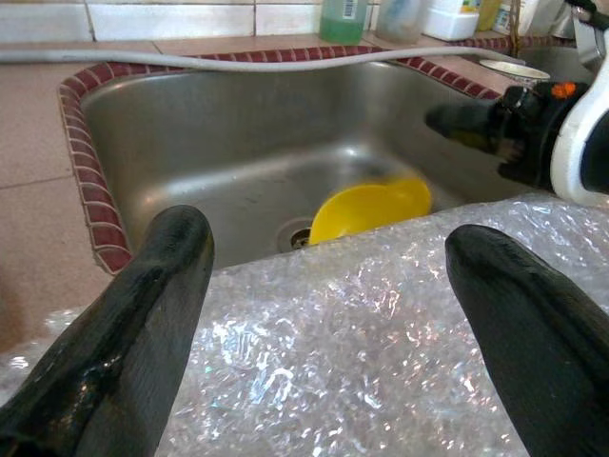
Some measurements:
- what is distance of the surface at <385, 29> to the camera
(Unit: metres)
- That's 0.534 m.
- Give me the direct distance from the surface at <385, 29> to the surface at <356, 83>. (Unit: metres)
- Best guess: 0.109 m.
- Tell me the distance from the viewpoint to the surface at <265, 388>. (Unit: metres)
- 0.110 m, roughly.
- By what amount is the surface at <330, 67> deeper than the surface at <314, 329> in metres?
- My estimate is 0.334 m.
